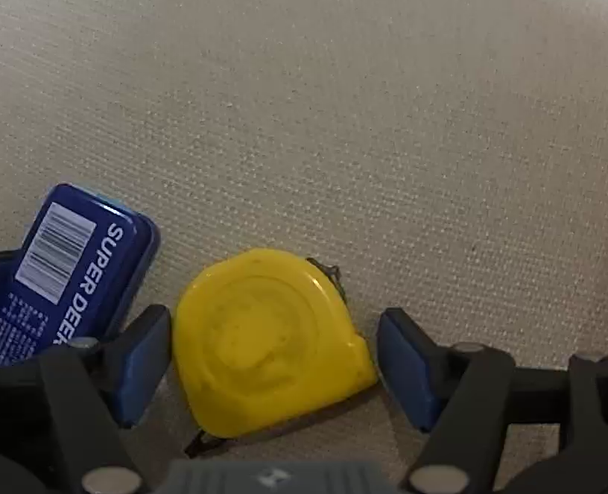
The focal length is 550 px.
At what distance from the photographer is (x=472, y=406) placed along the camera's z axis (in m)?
0.079

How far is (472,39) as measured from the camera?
184 mm

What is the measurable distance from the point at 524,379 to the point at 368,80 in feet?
0.404

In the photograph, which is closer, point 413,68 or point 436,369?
point 436,369

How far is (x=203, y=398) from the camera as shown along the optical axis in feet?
0.473

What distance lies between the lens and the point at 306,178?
0.574 feet

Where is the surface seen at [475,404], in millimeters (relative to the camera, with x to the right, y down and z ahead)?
(26, 24, 79)

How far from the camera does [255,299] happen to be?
0.148m

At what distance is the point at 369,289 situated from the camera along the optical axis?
0.528ft

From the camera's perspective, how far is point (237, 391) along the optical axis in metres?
0.144

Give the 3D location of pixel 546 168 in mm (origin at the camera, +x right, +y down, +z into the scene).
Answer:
(77, -24, 164)

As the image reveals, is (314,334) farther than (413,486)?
Yes

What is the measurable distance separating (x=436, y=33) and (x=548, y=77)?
0.143 feet

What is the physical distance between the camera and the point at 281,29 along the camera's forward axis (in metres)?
0.196

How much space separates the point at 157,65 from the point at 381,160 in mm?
95

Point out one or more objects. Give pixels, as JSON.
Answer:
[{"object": "yellow tape measure", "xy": [272, 343]}]

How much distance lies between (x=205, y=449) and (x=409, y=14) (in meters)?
0.165
